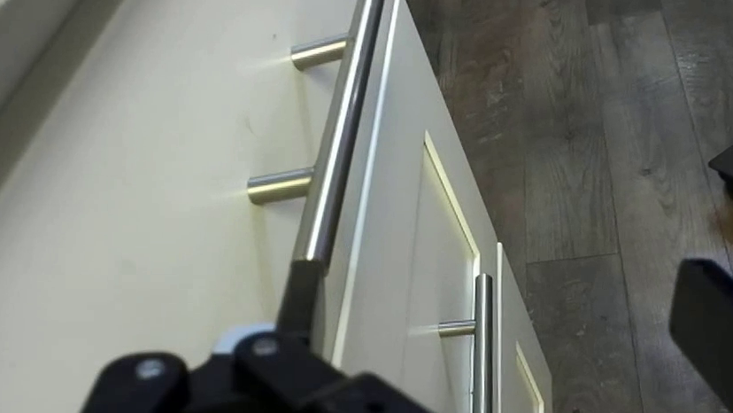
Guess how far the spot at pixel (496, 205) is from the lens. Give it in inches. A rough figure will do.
48
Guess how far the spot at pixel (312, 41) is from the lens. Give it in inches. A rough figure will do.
12
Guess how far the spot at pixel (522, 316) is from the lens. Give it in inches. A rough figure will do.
28
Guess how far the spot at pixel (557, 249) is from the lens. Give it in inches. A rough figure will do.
43
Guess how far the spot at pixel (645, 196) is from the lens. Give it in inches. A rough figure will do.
43
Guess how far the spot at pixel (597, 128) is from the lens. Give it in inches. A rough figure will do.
49
